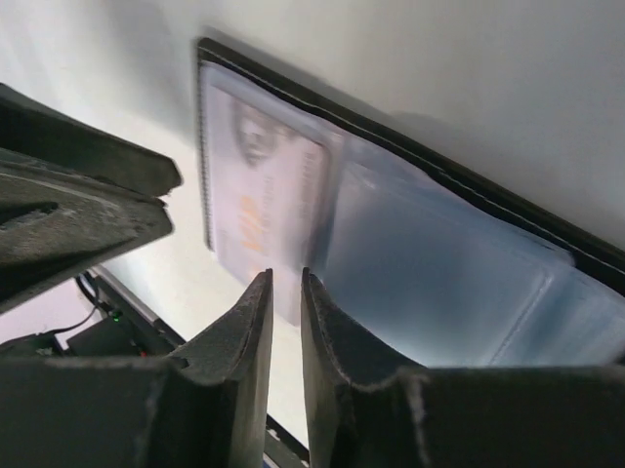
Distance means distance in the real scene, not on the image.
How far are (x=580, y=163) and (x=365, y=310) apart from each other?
3.04 inches

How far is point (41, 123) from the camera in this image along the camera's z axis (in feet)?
0.507

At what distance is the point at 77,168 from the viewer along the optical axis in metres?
0.164

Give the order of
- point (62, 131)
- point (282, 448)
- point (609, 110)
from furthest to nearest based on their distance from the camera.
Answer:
point (282, 448)
point (62, 131)
point (609, 110)

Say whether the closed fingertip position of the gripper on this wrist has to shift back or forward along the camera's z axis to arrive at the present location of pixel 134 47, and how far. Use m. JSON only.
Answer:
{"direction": "forward", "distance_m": 0.040}

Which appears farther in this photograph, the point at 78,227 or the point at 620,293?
the point at 78,227

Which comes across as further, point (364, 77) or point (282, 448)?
point (282, 448)

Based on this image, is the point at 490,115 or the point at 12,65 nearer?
the point at 490,115

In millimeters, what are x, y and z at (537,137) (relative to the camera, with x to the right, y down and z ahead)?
(45, -19, 86)

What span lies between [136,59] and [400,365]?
0.187 m

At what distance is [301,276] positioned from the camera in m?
0.156

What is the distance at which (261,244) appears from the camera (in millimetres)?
165

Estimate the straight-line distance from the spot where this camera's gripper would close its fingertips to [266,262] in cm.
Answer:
2.3

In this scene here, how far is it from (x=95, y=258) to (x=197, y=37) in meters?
0.088

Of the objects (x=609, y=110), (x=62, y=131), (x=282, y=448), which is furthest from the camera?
(x=282, y=448)

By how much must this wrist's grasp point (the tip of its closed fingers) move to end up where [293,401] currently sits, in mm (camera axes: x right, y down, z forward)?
(-2, 78, 90)

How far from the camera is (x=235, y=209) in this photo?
0.168 metres

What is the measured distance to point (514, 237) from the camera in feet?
0.311

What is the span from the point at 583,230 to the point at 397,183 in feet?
0.139

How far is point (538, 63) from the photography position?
81 millimetres

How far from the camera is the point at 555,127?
3.28 inches

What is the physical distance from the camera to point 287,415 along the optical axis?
256mm

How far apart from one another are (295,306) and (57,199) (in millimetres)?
95

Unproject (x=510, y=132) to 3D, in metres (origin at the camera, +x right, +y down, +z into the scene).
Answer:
(0.041, -0.021, 0.090)

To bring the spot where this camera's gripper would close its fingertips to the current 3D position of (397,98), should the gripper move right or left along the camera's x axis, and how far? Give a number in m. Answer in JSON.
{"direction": "right", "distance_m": 0.030}

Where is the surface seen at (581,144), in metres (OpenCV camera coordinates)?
(0.051, -0.017, 0.082)
